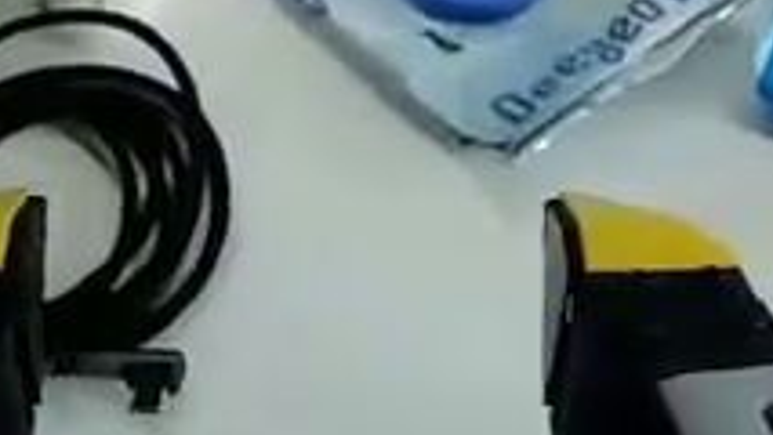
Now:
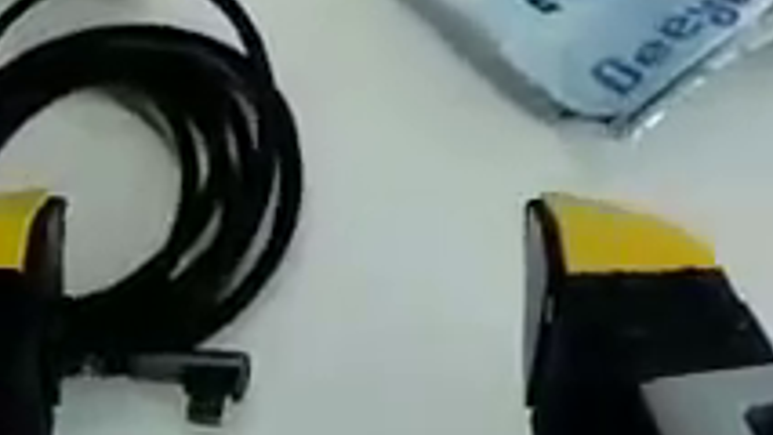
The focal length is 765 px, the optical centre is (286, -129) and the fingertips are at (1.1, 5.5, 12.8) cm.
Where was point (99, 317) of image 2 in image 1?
[53, 321]
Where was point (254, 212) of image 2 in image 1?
[186, 230]
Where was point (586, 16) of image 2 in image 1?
[488, 55]
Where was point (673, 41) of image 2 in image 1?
[562, 77]
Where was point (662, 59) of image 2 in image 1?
[552, 93]
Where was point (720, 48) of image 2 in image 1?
[605, 83]
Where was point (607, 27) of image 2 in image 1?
[507, 65]
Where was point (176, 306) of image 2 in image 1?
[118, 313]
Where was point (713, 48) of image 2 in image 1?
[599, 83]
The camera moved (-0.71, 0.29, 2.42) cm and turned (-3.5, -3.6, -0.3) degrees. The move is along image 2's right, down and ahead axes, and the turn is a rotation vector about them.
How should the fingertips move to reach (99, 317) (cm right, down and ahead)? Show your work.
Same point in image 1: (53, 321)
Lens distortion: too large to triangulate
Depth by eye ~ 14.1 cm
Right of the camera ~ -4.0 cm
Down from the camera ~ 9.6 cm
Offset = (right, down, depth) - fingertips = (-4.0, 9.6, 14.1) - (1.1, 5.5, 12.8) = (-5.1, 4.1, 1.3) cm
Between the fingers? no
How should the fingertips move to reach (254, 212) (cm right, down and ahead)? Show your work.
Same point in image 1: (186, 230)
Lens distortion: too large to triangulate
Depth by eye ~ 15.5 cm
Right of the camera ~ -0.7 cm
Down from the camera ~ 7.5 cm
Offset = (right, down, depth) - fingertips = (-0.7, 7.5, 15.5) - (1.1, 5.5, 12.8) = (-1.8, 2.0, 2.7) cm
Between the fingers? no
